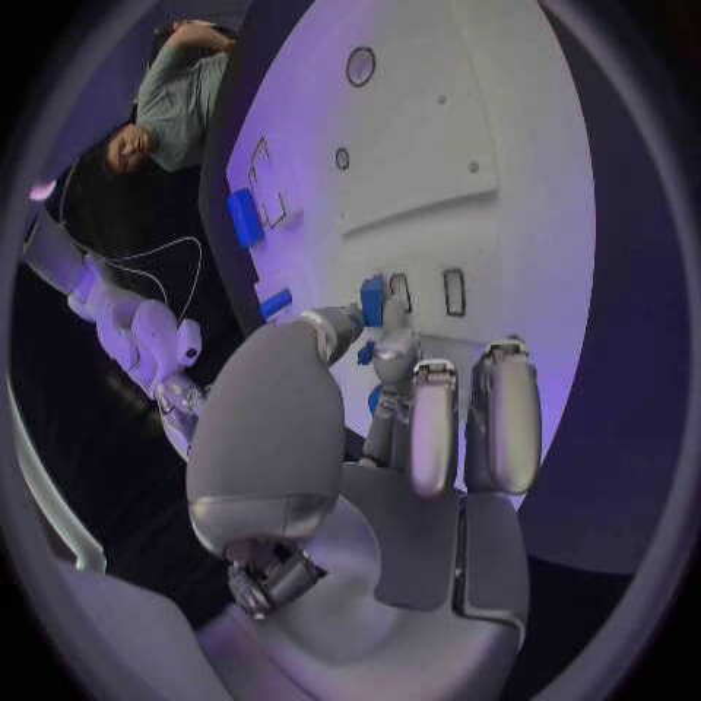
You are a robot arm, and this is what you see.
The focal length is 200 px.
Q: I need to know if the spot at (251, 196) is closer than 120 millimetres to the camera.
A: no
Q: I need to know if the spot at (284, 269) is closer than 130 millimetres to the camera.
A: no
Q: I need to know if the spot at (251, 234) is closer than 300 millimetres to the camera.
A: yes
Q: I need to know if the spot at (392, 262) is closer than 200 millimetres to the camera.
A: yes
